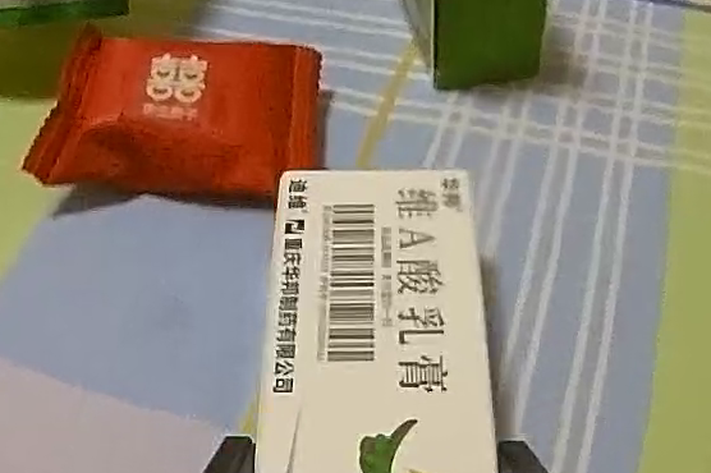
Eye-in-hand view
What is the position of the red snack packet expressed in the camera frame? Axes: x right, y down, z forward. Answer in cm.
(-4.6, -2.7, 21.7)

